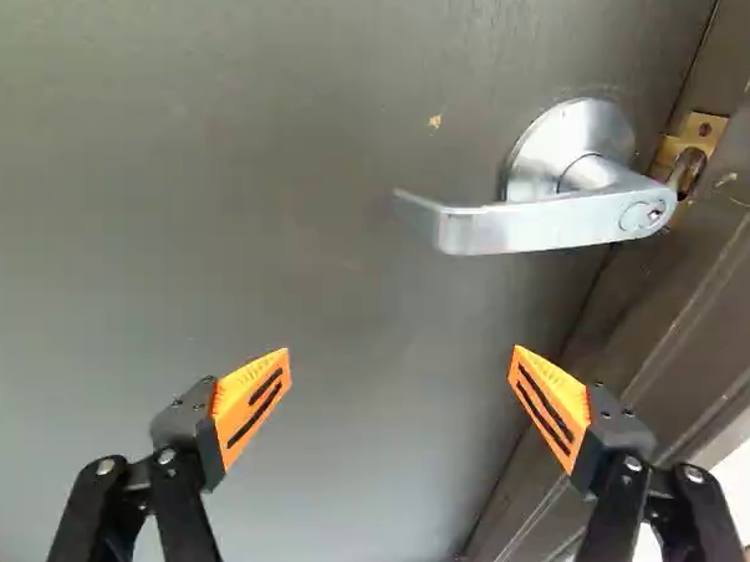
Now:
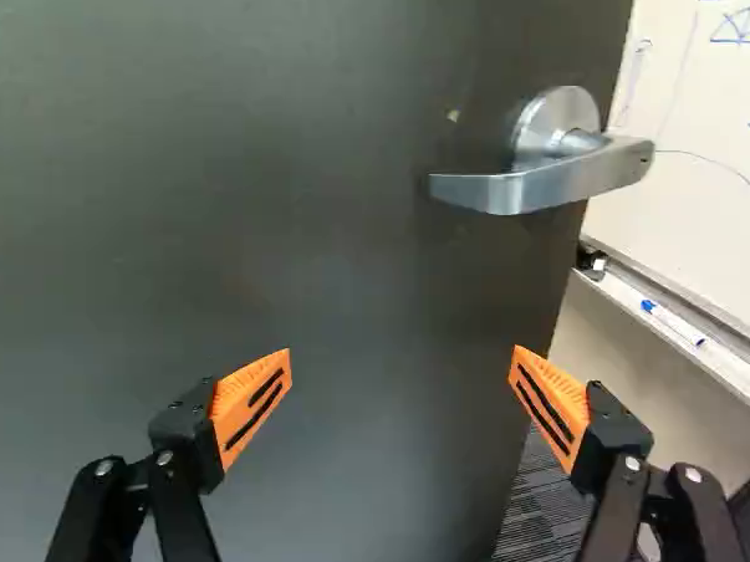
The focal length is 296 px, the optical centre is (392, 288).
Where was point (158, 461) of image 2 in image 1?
on the gripper
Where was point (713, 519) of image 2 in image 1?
on the gripper
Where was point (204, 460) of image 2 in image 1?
on the gripper
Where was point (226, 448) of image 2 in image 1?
on the gripper
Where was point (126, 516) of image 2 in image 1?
on the gripper
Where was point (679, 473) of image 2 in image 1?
on the gripper
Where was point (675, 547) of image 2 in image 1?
on the gripper
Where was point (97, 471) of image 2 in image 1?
on the gripper
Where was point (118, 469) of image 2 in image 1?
on the gripper
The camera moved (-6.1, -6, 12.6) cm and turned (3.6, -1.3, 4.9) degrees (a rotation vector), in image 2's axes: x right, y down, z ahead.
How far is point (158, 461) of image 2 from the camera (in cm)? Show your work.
Same point in image 1: it moves with the camera, so can't triangulate
Depth ≈ 9.9 cm
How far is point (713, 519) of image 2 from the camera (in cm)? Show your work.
Same point in image 1: it moves with the camera, so can't triangulate
Depth ≈ 8.3 cm
